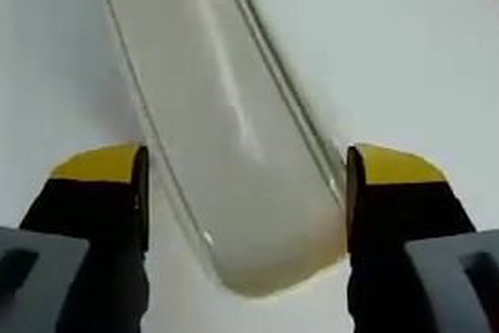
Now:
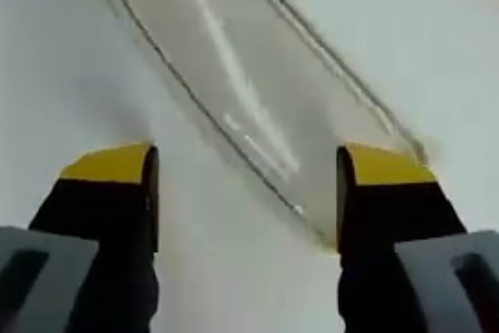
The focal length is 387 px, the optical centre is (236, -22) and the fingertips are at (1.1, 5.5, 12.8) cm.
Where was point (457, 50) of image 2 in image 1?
[470, 85]
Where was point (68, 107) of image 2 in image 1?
[68, 113]
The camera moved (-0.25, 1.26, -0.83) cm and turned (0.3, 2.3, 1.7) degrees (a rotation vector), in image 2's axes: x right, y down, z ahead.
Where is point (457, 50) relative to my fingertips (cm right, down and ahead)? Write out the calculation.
Match in image 1: (470, 85)
Lens distortion: too large to triangulate
Estimated depth ≈ 15.2 cm
Right of the camera ≈ 10.0 cm
Down from the camera ≈ 3.3 cm
Offset = (right, down, depth) - fingertips = (10.0, 3.3, 15.2) - (1.1, 5.5, 12.8) = (8.9, -2.2, 2.4) cm
Would the fingertips close on that exact spot? no
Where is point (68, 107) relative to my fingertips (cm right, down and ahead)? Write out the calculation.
Match in image 1: (68, 113)
Lens distortion: too large to triangulate
Estimated depth ≈ 13.3 cm
Right of the camera ≈ -6.5 cm
Down from the camera ≈ 5.0 cm
Offset = (right, down, depth) - fingertips = (-6.5, 5.0, 13.3) - (1.1, 5.5, 12.8) = (-7.6, -0.5, 0.5) cm
Would the fingertips close on that exact spot? no
